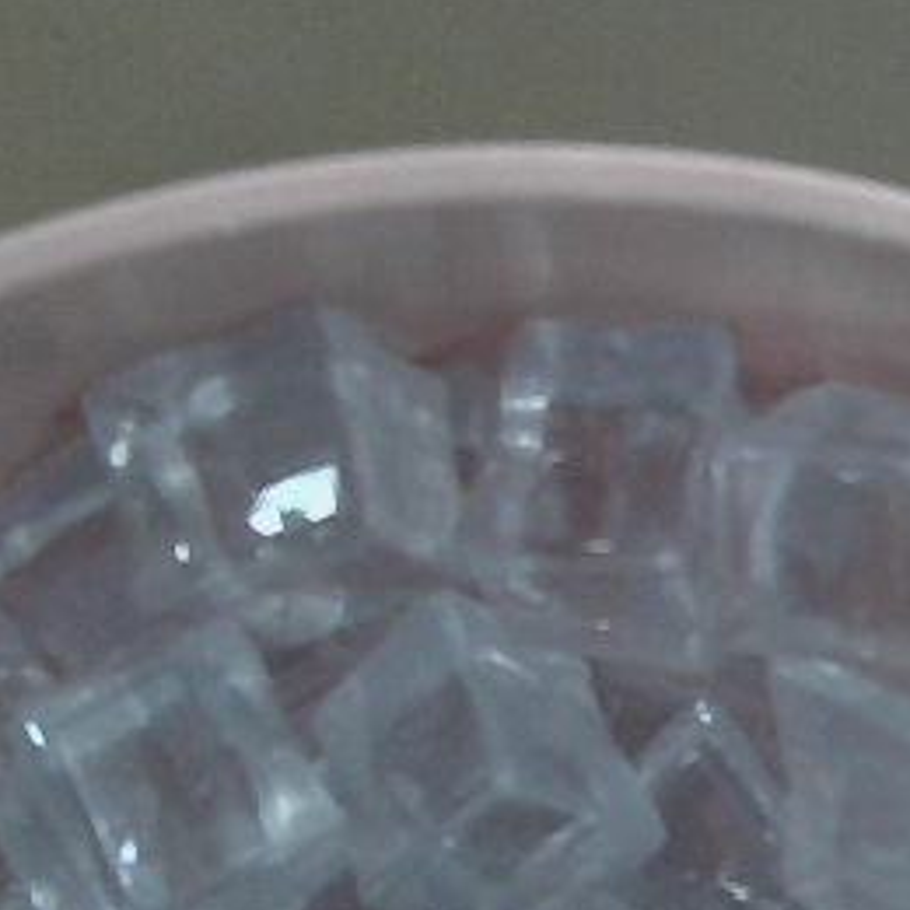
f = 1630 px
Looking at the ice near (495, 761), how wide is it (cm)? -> 2.4 cm
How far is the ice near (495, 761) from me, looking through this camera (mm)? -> 143 mm
